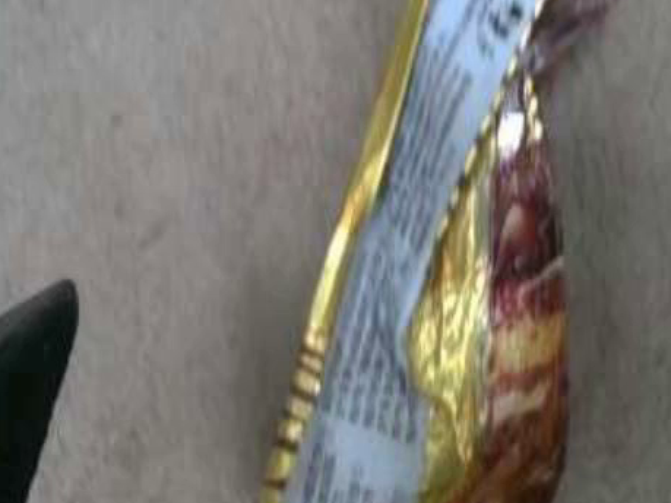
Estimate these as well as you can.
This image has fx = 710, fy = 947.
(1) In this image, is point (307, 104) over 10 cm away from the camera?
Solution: Yes
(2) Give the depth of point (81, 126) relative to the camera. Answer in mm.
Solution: Close to 183 mm.
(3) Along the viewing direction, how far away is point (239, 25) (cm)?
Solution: That's 18.6 cm.
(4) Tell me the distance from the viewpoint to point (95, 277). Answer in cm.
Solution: The depth is 17.9 cm.
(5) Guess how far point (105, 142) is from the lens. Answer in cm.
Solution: It's 18.2 cm away.
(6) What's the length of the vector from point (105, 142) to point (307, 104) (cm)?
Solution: Roughly 5.3 cm.
